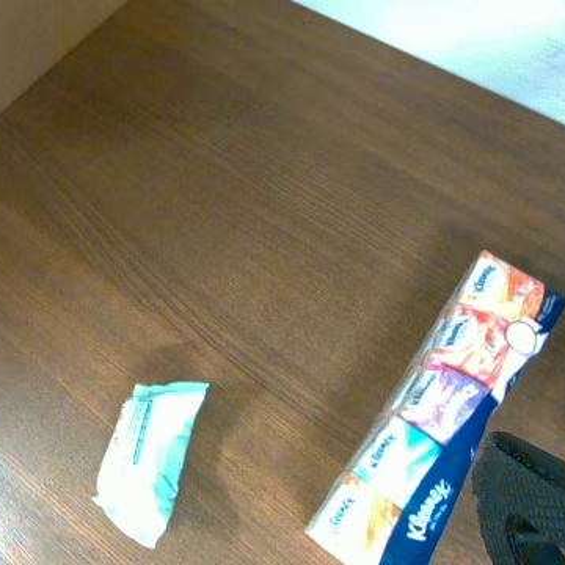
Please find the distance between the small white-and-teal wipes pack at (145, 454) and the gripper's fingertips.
0.315 metres
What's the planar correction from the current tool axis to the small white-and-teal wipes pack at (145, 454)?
left: 0.064 metres and down: 0.216 metres
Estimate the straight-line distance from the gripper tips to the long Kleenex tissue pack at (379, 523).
0.301 metres
